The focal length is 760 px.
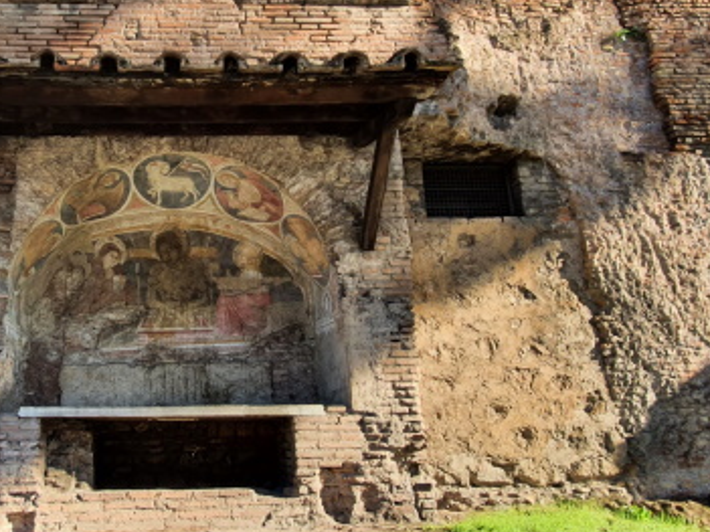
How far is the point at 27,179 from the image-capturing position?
532 centimetres

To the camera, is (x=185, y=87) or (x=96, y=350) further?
(x=96, y=350)

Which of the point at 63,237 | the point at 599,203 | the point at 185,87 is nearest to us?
the point at 185,87

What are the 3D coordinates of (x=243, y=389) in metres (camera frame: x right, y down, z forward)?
(-0.90, 0.98, 5.95)

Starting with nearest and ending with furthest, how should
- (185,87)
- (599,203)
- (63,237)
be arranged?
1. (185,87)
2. (63,237)
3. (599,203)

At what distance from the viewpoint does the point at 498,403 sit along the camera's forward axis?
19.7ft

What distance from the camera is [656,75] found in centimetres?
726

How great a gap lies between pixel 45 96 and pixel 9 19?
1658 mm

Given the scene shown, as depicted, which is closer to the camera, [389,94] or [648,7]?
[389,94]

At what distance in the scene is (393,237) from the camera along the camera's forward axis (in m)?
5.88

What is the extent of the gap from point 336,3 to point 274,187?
1.82m

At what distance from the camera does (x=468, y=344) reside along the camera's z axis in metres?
6.08

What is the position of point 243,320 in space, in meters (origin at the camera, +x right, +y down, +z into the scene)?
(-0.92, 0.44, 6.11)

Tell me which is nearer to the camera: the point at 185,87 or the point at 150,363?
the point at 185,87

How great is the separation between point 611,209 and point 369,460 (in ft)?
10.0

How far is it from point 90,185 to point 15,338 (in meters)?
1.30

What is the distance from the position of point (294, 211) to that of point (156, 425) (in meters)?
2.01

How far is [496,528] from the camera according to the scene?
4972mm

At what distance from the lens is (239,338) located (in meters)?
6.06

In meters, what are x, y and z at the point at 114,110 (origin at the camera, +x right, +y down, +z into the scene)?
(-1.70, -1.10, 5.15)

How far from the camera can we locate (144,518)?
4.89 metres

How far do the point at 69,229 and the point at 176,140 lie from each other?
1.12 meters

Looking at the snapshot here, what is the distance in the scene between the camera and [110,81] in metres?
4.63
